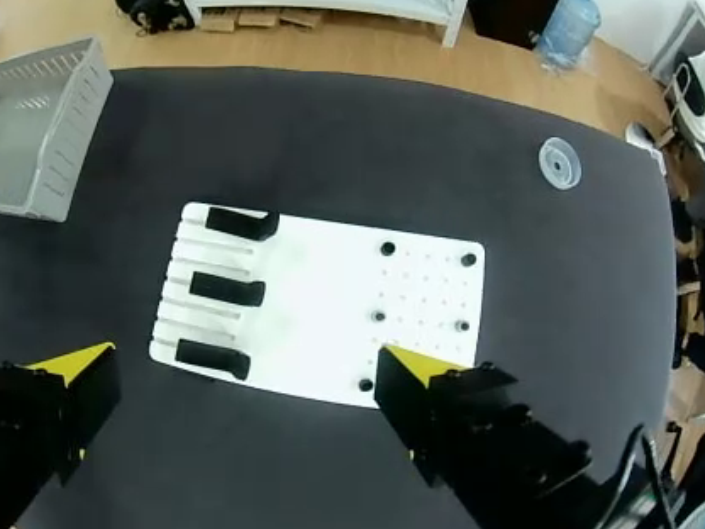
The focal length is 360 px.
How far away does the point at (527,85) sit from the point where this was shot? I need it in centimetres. 129.8cm
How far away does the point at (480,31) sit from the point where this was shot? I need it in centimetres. 132.2cm
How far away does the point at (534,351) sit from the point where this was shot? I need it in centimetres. 32.8cm
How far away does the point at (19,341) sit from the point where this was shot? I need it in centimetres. 27.5cm
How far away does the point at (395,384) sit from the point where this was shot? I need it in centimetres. 11.3cm
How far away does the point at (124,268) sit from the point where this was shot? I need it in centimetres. 30.8cm
